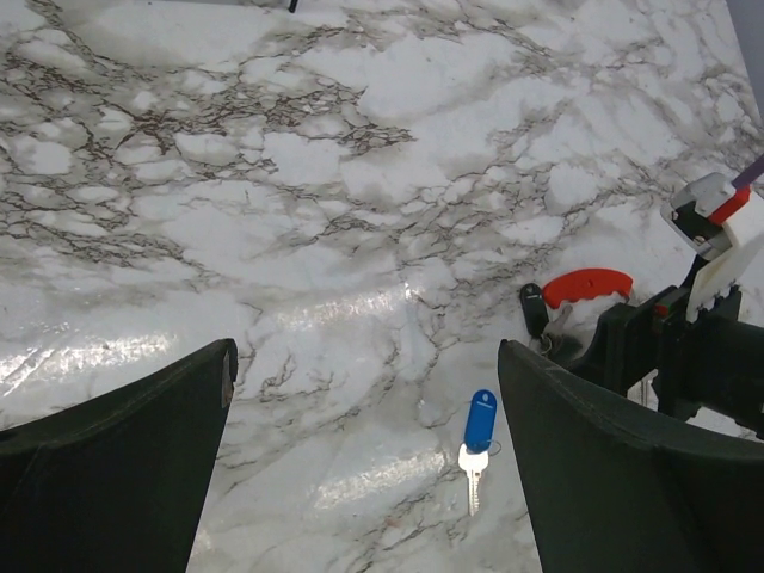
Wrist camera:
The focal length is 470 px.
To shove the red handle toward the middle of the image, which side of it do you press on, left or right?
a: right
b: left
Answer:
a: right
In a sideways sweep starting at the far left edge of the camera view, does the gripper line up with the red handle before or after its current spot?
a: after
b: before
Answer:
a: after
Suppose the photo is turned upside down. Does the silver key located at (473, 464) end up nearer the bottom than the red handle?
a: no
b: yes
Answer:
a: no
